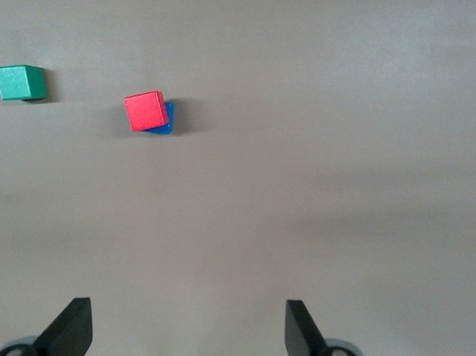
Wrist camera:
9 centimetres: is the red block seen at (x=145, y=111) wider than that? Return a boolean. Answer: False
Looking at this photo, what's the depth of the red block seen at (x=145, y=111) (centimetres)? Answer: 47.6
